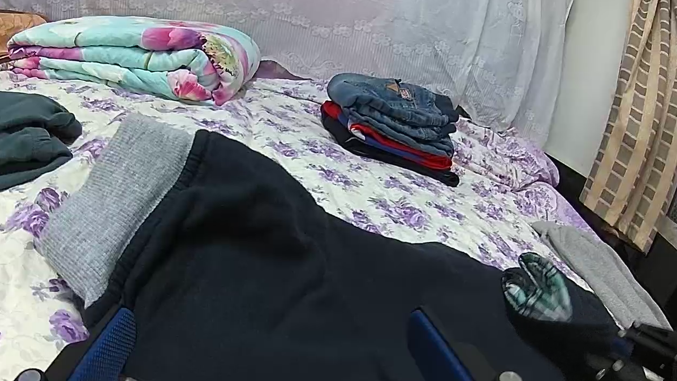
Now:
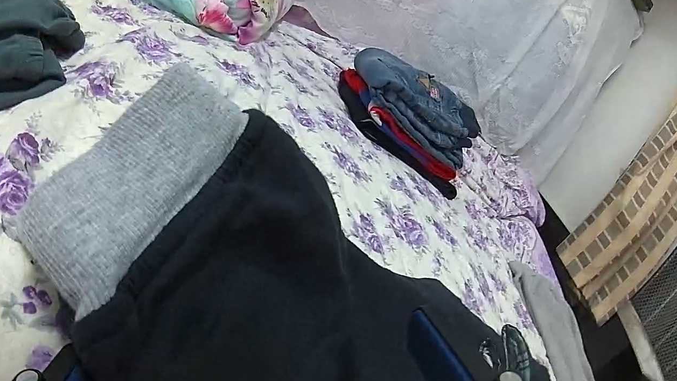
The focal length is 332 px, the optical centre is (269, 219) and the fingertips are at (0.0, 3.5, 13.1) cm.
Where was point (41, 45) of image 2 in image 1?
[48, 133]
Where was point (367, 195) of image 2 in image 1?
[359, 196]
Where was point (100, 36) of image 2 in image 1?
[94, 123]
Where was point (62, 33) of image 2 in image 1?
[62, 123]
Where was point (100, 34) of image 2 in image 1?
[94, 122]
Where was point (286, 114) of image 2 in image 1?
[269, 150]
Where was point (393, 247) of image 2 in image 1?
[391, 230]
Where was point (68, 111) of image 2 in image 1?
[78, 174]
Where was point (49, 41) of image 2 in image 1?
[53, 131]
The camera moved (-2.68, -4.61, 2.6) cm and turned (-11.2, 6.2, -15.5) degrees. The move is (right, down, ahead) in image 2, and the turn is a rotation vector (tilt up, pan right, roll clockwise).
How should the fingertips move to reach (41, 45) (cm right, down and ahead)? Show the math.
Match in image 1: (48, 133)
Lens distortion: too large to triangulate
Estimated depth: about 14.0 cm
Right of the camera: about -13.4 cm
Down from the camera: about -10.2 cm
From the fingertips = (right, down, depth) - fingertips = (-13.4, -10.2, 14.0) - (0.0, 3.5, 13.1) = (-13.4, -13.7, 0.9) cm
Between the fingers? no
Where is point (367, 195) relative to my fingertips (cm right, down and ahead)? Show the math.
Match in image 1: (359, 196)
Lens distortion: small
With the camera's turn undone = (359, 196) rotated by (11.2, -6.2, 15.5) degrees = (335, 152)
Disparity in y = 152 - 195 = -43 px
Pixels from centre = 152 - 219 = -67 px
Depth = (focal length * move down - pixels from centre * move ahead) / disparity = (332 * (-4.61) - (-67) * 2.6) / (-43) = (-1530.52 - (-174.2)) / (-43) = -1356.32 / (-43) = 31.5 cm
Right of the camera: about 9.6 cm
Down from the camera: about -2.3 cm
From the fingertips = (right, down, depth) - fingertips = (9.6, -2.3, 31.5) - (0.0, 3.5, 13.1) = (9.6, -5.8, 18.4) cm
Between the fingers? no
